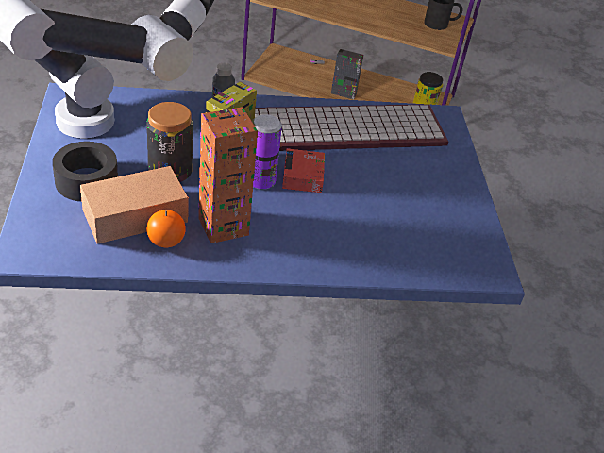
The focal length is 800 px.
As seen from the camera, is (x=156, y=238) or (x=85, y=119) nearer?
(x=156, y=238)

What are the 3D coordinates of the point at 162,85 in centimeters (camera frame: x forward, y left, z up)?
(281.4, 49.1, 49.7)

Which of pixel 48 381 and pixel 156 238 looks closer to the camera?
pixel 156 238

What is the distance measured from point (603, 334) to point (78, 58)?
1.537 metres

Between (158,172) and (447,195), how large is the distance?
21.12 inches

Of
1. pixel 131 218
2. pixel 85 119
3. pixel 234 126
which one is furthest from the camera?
pixel 85 119

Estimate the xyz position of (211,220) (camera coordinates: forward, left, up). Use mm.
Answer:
(1304, 147, 10)

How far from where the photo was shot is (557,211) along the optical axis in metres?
2.531

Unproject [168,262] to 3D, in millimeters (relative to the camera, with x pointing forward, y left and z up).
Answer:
(1299, 217, -59)

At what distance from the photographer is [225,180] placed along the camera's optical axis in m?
1.257

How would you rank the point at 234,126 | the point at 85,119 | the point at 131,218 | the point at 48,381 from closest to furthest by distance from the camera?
1. the point at 234,126
2. the point at 131,218
3. the point at 85,119
4. the point at 48,381

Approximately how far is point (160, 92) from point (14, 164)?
970 millimetres

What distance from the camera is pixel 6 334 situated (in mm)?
1952

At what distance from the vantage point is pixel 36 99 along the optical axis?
2673 mm

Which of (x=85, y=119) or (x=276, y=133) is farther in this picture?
(x=85, y=119)

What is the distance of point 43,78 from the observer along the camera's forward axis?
9.077ft

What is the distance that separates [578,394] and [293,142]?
1.023 metres

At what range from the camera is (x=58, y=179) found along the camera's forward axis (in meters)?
1.367

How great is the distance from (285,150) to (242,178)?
0.294m

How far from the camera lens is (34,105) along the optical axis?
2.649m

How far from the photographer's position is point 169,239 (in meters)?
1.289

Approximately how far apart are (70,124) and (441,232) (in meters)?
0.711

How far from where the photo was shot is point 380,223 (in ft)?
4.677
